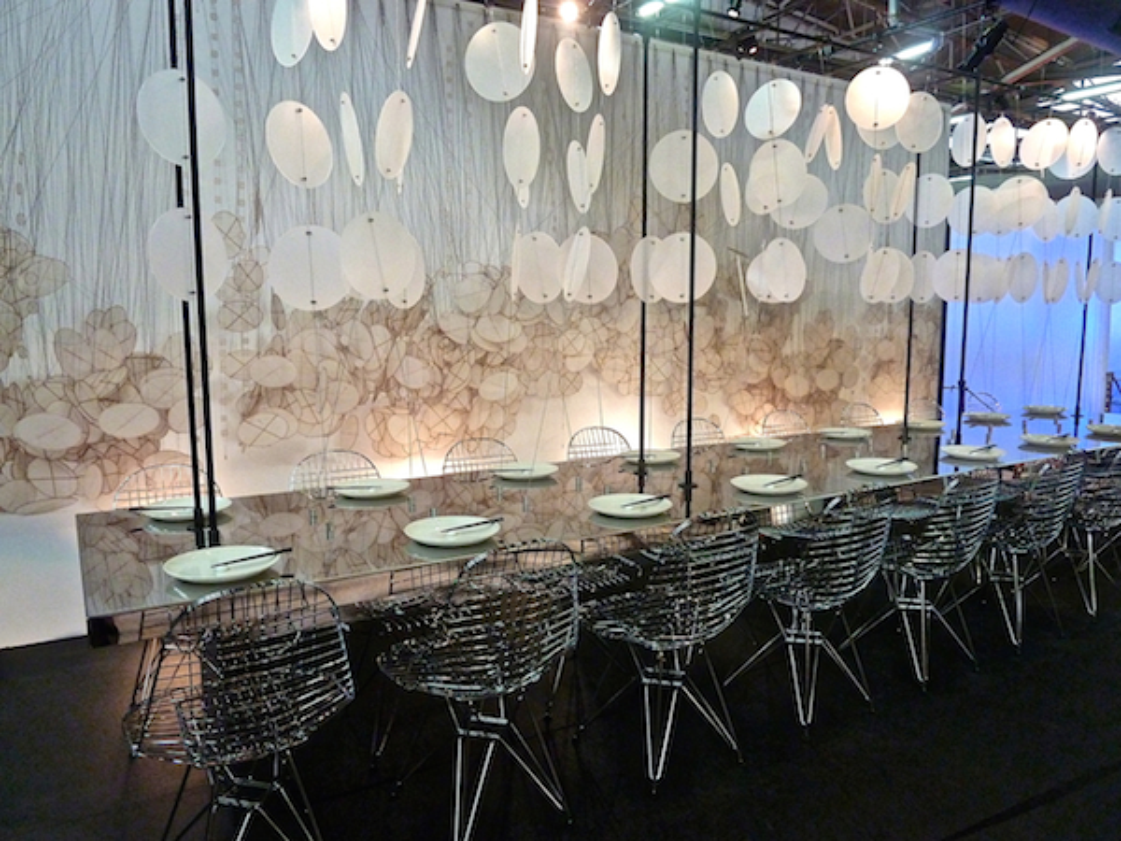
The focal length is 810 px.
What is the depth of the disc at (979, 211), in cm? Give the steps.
Endpoints: (950, 210), (996, 210)
Actual span ~ 23.1 cm
Apparent span = 996 - 950 = 46 px
Distance = focal length * actual span / apparent span = 810 * 23.1 / 46 = 406.8 cm
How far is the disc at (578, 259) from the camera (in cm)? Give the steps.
Endpoints: (582, 227), (570, 301)
Actual span ~ 25.2 cm
Apparent span = sqrt((582 - 570)**2 + (301 - 227)**2) = 75 px
Distance = focal length * actual span / apparent span = 810 * 25.2 / 75 = 272.2 cm
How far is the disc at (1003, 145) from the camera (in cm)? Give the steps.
Endpoints: (1001, 116), (1001, 168)
Actual span ~ 25.5 cm
Apparent span = 168 - 116 = 52 px
Distance = focal length * actual span / apparent span = 810 * 25.5 / 52 = 397.2 cm
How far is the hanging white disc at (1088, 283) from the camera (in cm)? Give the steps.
Endpoints: (1086, 264), (1086, 302)
Actual span ~ 21.3 cm
Apparent span = 302 - 264 = 38 px
Distance = focal length * actual span / apparent span = 810 * 21.3 / 38 = 454.0 cm
